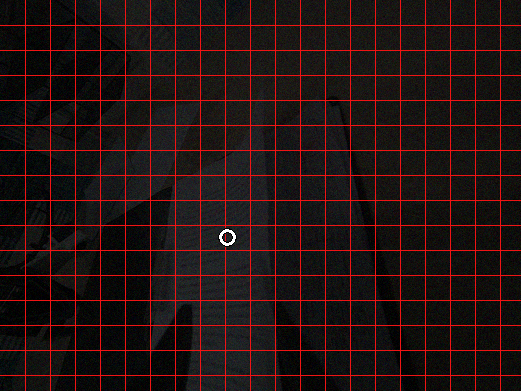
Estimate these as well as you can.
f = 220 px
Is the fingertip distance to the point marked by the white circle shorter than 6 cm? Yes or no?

No

